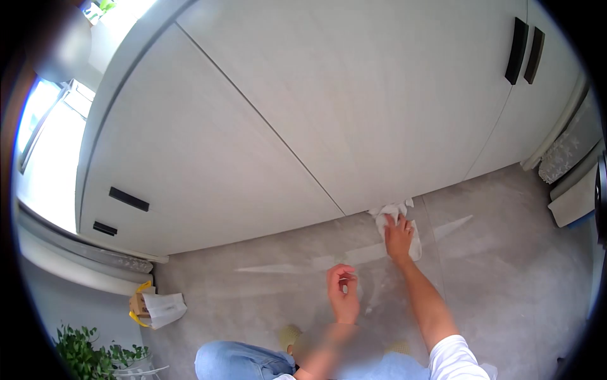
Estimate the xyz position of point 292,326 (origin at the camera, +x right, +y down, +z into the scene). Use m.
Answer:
(-0.078, 0.458, 0.597)

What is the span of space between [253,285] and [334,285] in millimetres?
485

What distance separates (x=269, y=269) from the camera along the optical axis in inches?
27.95

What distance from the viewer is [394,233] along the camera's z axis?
56.4cm

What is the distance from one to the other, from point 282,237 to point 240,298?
34.5cm

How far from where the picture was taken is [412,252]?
53.3cm

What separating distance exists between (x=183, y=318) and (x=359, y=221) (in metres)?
1.142

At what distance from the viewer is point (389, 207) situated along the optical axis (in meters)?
0.589

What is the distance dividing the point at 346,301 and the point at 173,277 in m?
1.154

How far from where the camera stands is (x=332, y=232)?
676 millimetres

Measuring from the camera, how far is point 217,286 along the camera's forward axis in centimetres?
78.3

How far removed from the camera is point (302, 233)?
71.2 centimetres

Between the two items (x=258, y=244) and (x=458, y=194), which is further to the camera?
(x=258, y=244)

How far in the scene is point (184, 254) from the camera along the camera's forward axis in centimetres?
92.4

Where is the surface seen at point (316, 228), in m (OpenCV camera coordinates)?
(0.007, 0.104, 0.704)

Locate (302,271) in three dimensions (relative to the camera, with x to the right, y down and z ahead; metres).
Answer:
(-0.042, 0.255, 0.664)

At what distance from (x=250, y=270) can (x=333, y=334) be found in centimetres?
50.8

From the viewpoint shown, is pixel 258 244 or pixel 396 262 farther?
pixel 258 244

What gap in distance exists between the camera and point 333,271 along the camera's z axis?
1.278 feet

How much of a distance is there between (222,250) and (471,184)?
1055 millimetres

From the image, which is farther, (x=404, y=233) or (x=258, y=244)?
(x=258, y=244)
